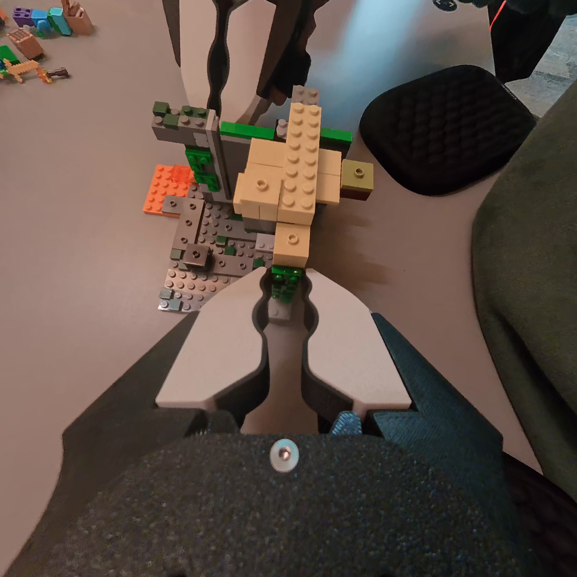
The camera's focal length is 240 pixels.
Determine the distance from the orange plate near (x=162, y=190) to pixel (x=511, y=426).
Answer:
It's about 0.333 m.
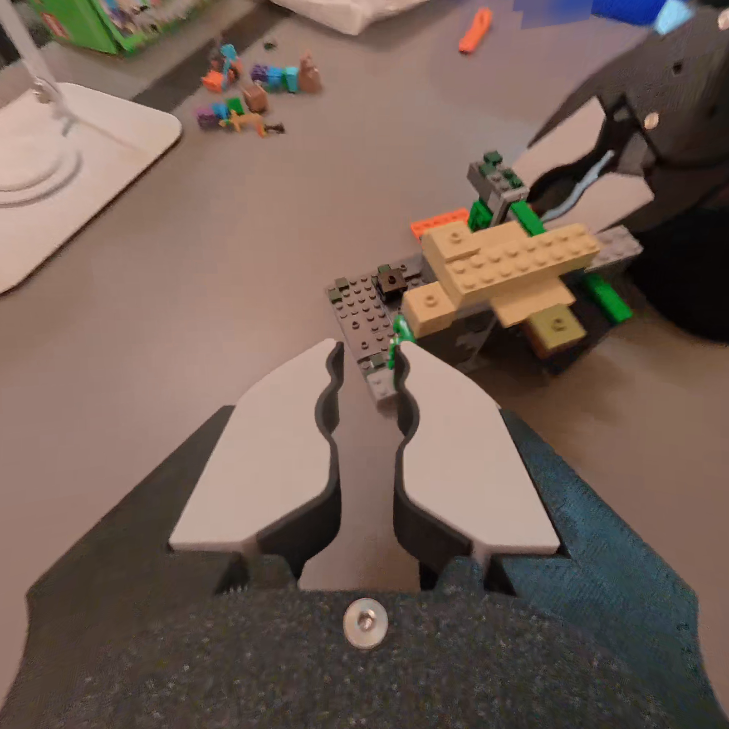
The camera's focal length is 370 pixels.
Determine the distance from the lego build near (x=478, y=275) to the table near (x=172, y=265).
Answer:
It's about 0.227 m.
